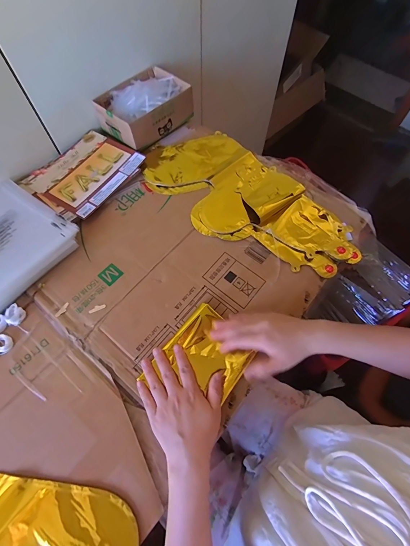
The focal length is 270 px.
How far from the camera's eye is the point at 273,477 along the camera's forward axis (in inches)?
14.55

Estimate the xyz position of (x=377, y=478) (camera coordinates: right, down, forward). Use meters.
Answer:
(0.149, 0.178, 0.236)

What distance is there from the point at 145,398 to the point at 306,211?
1.442 ft

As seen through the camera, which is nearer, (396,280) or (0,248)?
(0,248)

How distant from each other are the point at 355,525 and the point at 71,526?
314mm

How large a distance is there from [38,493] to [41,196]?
48.3cm

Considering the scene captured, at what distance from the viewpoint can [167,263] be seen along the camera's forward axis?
1.587 ft

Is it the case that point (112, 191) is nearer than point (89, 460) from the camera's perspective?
No

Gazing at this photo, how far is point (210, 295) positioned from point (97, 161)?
38.4 centimetres

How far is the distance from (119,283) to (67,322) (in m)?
0.101

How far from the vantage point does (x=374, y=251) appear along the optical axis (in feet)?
1.660

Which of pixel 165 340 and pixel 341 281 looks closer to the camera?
pixel 165 340

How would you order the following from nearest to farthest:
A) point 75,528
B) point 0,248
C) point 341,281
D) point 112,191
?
point 75,528
point 0,248
point 112,191
point 341,281

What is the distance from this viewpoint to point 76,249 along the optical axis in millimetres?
498

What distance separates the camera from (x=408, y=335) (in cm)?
38.0

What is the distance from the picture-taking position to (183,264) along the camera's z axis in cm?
48.4

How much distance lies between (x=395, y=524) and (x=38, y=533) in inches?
14.78

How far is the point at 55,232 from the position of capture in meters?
0.484

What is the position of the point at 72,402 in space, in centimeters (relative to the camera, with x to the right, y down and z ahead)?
(-18.8, 18.4, 38.8)

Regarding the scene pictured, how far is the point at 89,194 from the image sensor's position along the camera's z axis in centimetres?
54.1

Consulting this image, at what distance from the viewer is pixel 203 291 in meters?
0.464

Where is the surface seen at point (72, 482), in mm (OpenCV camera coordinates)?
(-167, 264, 344)

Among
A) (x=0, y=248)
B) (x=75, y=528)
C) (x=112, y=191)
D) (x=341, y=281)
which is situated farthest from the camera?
(x=341, y=281)
